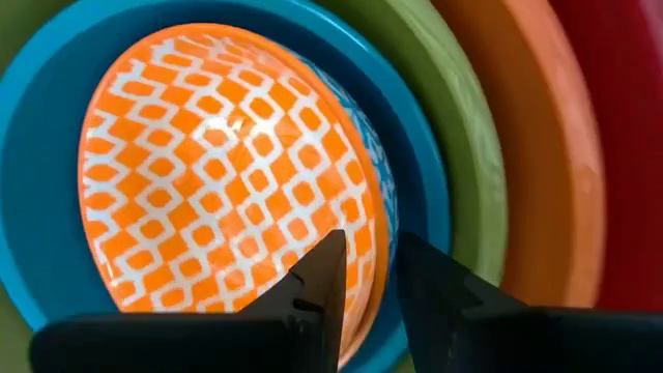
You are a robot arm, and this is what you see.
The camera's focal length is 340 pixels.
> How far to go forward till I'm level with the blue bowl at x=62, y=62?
Approx. 41 mm.
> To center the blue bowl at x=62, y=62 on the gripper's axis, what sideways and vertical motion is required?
Left: 114 mm; up: 56 mm.
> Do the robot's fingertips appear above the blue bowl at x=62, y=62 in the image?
No.
